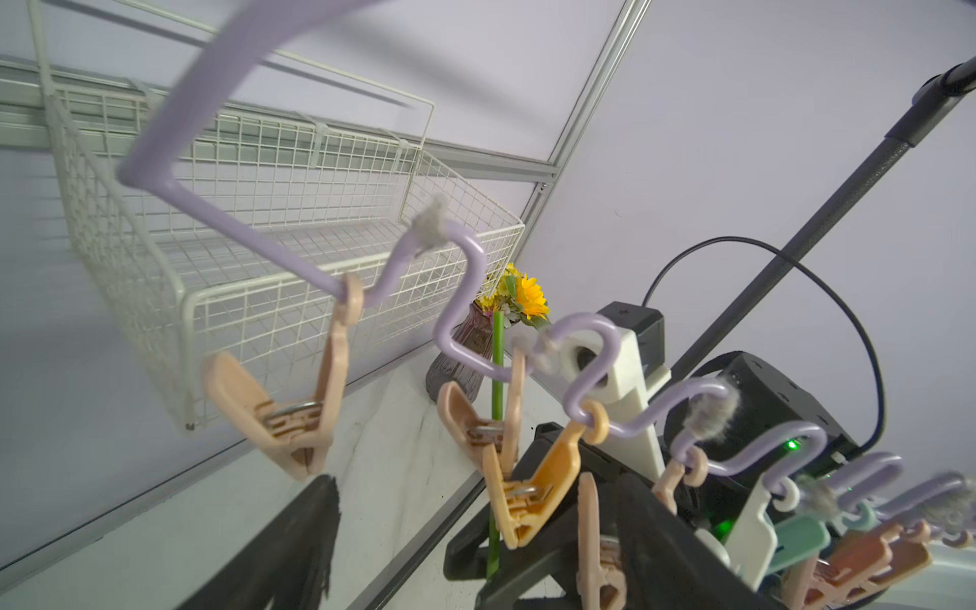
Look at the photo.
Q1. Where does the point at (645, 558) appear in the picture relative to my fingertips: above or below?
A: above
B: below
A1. B: below

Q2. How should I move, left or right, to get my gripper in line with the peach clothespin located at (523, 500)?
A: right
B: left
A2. A: right

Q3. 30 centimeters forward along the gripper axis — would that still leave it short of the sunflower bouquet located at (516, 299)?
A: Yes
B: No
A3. A: Yes

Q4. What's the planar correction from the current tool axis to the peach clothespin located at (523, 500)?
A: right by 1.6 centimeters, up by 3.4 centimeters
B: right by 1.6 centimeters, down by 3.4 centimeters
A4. B: right by 1.6 centimeters, down by 3.4 centimeters

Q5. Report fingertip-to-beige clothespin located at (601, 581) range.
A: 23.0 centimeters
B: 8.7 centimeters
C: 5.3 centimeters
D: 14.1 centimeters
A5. B: 8.7 centimeters

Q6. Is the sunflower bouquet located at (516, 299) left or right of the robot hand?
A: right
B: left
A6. A: right

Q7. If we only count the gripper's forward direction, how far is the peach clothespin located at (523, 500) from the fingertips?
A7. 2.2 centimeters

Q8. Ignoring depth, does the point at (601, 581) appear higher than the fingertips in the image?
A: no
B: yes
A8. A: no

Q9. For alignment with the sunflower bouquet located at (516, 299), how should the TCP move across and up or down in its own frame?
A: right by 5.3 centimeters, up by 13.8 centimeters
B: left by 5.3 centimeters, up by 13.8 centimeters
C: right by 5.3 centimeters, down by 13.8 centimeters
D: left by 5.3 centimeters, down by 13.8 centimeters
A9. C: right by 5.3 centimeters, down by 13.8 centimeters

